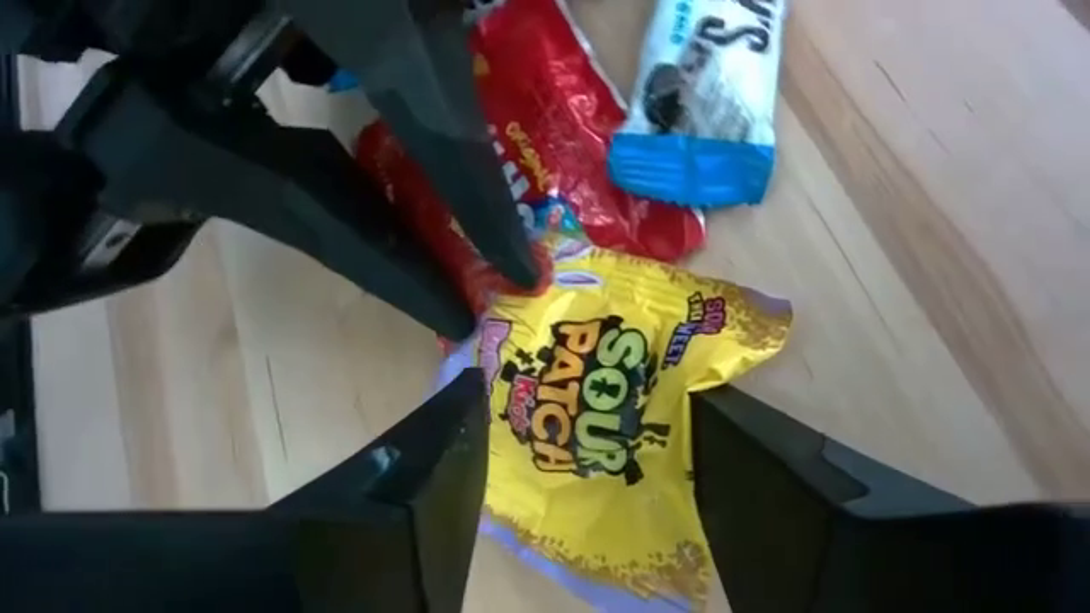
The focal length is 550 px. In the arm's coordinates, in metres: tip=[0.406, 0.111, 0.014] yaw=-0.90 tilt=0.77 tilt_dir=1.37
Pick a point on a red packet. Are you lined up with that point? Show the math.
Red packet: pixel (554, 155)
Going straight down, the gripper lands at: (602, 397)
Error right in the image: about -0.011 m
Error up in the image: about 0.056 m
Image right, in the arm's axes = (cos(yaw), sin(yaw)) = (cos(-0.90), sin(-0.90)) = (0.622, -0.783)
Image up, in the arm's axes = (-sin(yaw), cos(yaw)) = (0.783, 0.622)
Move = error right * image right + error up * image up = -0.011 * (0.622, -0.783) + 0.056 * (0.783, 0.622) = (0.037, 0.043) m
Goal = tip + move = (0.406, 0.111) + (0.037, 0.043) = (0.443, 0.154) m
Length of the move = sqrt(0.037^2 + 0.043^2) = 0.057 m
Lined up (within 0.02 m)? 0.057 >= 0.02, so no
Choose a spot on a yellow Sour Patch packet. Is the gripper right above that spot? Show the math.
Yellow Sour Patch packet: pixel (588, 401)
Going straight down, the gripper lands at: (602, 397)
Error right in the image: about -0.004 m
Error up in the image: about 0.000 m
Image right, in the arm's axes = (cos(yaw), sin(yaw)) = (cos(-0.90), sin(-0.90)) = (0.622, -0.783)
Image up, in the arm's axes = (-sin(yaw), cos(yaw)) = (0.783, 0.622)
Move = error right * image right + error up * image up = -0.004 * (0.622, -0.783) + 0.000 * (0.783, 0.622) = (-0.002, 0.003) m
Goal = tip + move = (0.406, 0.111) + (-0.002, 0.003) = (0.404, 0.114) m
Length of the move = sqrt((-0.002)^2 + 0.003^2) = 0.004 m
Lined up (within 0.02 m)? 0.004 < 0.02, so yes
